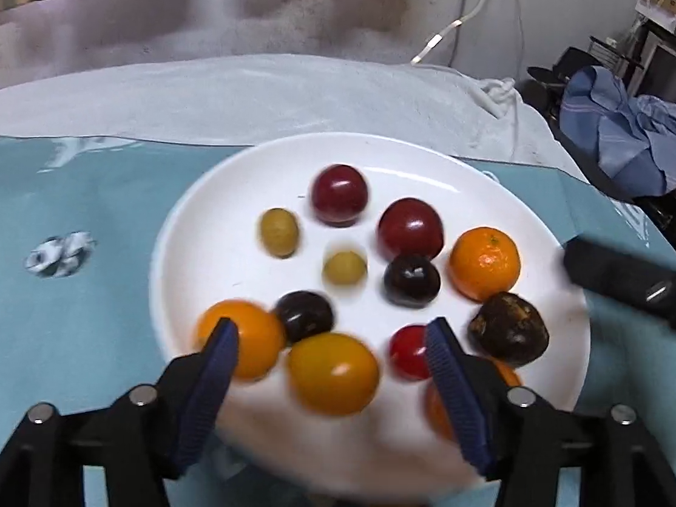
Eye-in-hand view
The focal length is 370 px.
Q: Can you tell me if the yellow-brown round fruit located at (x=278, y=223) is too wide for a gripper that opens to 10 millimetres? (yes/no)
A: Yes.
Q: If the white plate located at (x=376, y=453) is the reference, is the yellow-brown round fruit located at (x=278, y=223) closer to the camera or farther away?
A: Farther.
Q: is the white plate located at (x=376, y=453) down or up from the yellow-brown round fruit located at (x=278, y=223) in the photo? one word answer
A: Down.
